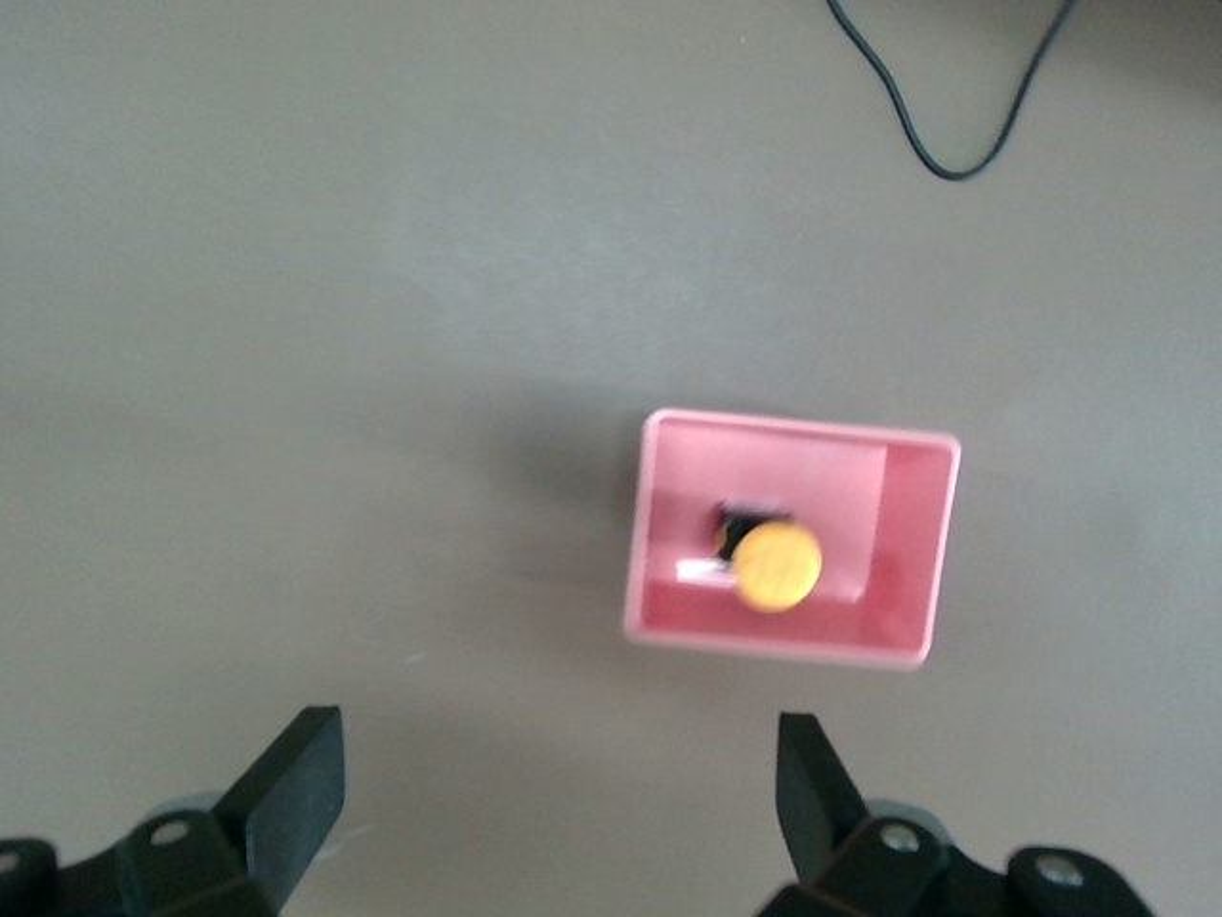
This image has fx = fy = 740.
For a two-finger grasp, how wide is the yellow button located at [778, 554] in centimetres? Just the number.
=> 4.2
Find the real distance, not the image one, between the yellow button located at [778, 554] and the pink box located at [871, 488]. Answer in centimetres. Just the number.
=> 10.4
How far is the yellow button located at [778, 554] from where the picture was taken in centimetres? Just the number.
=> 33.2
